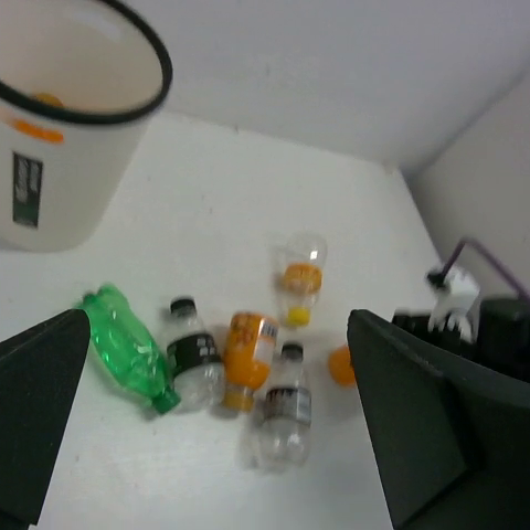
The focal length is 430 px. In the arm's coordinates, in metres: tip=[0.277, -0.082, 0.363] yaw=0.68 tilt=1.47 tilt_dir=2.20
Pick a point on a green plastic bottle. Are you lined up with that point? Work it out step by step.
Green plastic bottle: pixel (126, 347)
Spot straight below the gripper: (66, 466)
Offset right in the image ≈ 0.035 m
Offset up in the image ≈ 0.120 m
Image right, in the arm's axes = (cos(yaw), sin(yaw)) = (cos(0.68), sin(0.68)) = (0.778, 0.629)
Image up, in the arm's axes = (-sin(yaw), cos(yaw)) = (-0.629, 0.778)
Move = offset right × image right + offset up × image up = 0.035 × (0.778, 0.629) + 0.120 × (-0.629, 0.778) = (-0.048, 0.115) m
Goal = tip + move = (0.277, -0.082) + (-0.048, 0.115) = (0.229, 0.033) m
Length of the move = √((-0.048)² + 0.115²) = 0.125 m
Lined up (within 0.02 m)? 0.125 ≥ 0.02, so no
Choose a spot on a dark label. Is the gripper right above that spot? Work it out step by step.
Dark label: pixel (194, 350)
Spot straight below the gripper: (66, 466)
Offset right in the image ≈ 0.111 m
Offset up in the image ≈ 0.124 m
Image right, in the arm's axes = (cos(yaw), sin(yaw)) = (cos(0.68), sin(0.68)) = (0.778, 0.629)
Image up, in the arm's axes = (-sin(yaw), cos(yaw)) = (-0.629, 0.778)
Move = offset right × image right + offset up × image up = 0.111 × (0.778, 0.629) + 0.124 × (-0.629, 0.778) = (0.008, 0.166) m
Goal = tip + move = (0.277, -0.082) + (0.008, 0.166) = (0.285, 0.084) m
Length of the move = √(0.008² + 0.166²) = 0.166 m
Lined up (within 0.02 m)? 0.166 ≥ 0.02, so no
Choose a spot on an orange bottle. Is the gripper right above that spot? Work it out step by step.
Orange bottle: pixel (251, 341)
Spot straight below the gripper: (66, 466)
Offset right in the image ≈ 0.179 m
Offset up in the image ≈ 0.146 m
Image right, in the arm's axes = (cos(yaw), sin(yaw)) = (cos(0.68), sin(0.68)) = (0.778, 0.629)
Image up, in the arm's axes = (-sin(yaw), cos(yaw)) = (-0.629, 0.778)
Move = offset right × image right + offset up × image up = 0.179 × (0.778, 0.629) + 0.146 × (-0.629, 0.778) = (0.047, 0.226) m
Goal = tip + move = (0.277, -0.082) + (0.047, 0.226) = (0.324, 0.144) m
Length of the move = √(0.047² + 0.226²) = 0.231 m
Lined up (within 0.02 m)? 0.231 ≥ 0.02, so no
